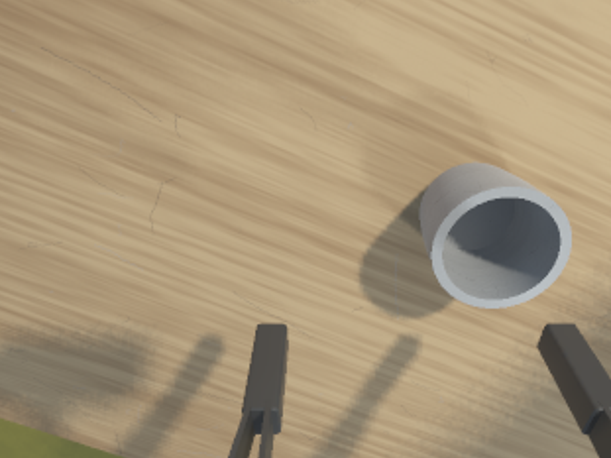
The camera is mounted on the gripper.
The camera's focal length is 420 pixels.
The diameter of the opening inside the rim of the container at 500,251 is 4.1 centimetres.
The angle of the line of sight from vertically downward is 25 degrees.
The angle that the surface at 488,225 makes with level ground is 0 degrees.
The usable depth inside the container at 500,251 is 3.5 centimetres.
